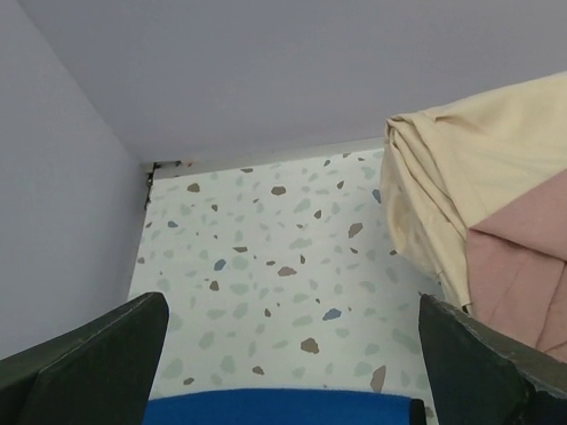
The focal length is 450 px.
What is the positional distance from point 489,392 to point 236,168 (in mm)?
530

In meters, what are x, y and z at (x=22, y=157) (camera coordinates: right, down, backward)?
(-0.244, -0.052, -0.434)

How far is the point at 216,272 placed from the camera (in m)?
0.51

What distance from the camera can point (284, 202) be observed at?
1.786 ft

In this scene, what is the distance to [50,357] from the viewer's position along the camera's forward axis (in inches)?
3.62

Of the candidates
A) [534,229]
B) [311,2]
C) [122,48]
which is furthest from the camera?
[122,48]

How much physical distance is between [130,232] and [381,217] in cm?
31.8

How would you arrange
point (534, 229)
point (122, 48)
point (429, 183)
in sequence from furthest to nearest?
point (122, 48) → point (429, 183) → point (534, 229)

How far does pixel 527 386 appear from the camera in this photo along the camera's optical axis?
71 millimetres

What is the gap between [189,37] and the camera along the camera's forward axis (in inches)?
18.94

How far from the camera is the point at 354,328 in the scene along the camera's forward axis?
43.3 centimetres

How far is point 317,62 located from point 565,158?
27.3cm

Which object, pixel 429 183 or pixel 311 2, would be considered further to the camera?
pixel 311 2

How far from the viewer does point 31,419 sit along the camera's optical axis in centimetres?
7.9

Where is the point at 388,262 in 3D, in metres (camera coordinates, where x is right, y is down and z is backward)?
(0.111, 0.053, -0.466)

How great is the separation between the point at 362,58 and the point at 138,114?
0.29m

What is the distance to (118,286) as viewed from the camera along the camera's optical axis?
54.7 cm

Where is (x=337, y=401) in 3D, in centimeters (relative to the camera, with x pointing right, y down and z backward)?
(4.7, 16.5, -38.0)

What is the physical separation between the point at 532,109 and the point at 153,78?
0.40m

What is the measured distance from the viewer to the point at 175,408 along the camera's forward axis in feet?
1.38

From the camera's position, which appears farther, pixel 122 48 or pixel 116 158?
pixel 116 158

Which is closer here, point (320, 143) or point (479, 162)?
point (479, 162)

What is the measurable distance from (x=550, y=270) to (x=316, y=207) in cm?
29.4
